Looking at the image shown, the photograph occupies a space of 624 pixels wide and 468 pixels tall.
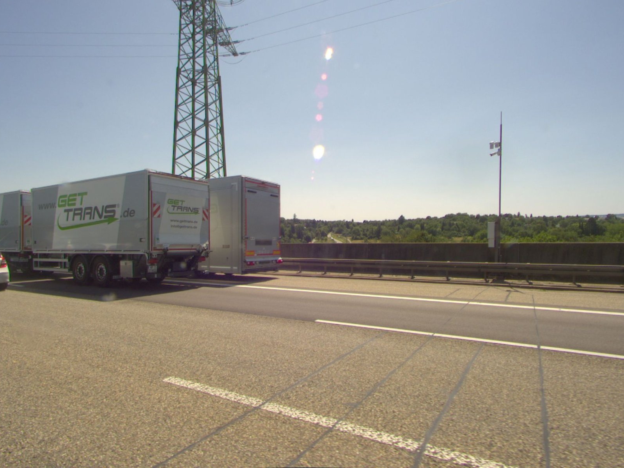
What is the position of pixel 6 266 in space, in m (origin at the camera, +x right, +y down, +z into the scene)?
(-9.89, 1.02, 12.09)

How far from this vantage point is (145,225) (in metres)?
11.7

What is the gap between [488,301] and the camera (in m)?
10.1

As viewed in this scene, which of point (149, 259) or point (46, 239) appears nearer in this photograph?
point (149, 259)

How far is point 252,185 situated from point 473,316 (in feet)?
30.8

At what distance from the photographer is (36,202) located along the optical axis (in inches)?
595

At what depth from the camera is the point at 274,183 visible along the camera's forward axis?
15601 millimetres

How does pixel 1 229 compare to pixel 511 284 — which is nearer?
pixel 511 284

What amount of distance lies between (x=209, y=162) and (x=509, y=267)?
46.9 meters

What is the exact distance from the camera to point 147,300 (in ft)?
32.5

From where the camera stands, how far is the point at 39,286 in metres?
13.0

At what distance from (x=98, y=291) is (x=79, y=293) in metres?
0.54

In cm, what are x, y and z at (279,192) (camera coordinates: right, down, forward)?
(-138, -167, 1622)

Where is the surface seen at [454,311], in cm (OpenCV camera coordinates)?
(316, 164, 857)

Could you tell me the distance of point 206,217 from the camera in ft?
44.2

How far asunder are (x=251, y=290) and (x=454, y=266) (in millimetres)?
7579

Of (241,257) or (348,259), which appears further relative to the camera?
(348,259)

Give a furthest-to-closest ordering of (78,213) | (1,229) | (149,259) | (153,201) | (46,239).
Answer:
(1,229) > (46,239) > (78,213) > (149,259) > (153,201)

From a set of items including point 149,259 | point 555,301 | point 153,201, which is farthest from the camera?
point 149,259

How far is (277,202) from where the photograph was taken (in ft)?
52.6

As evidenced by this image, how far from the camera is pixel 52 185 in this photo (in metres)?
14.2

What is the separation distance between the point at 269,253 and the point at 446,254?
715cm

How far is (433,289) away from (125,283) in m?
11.1
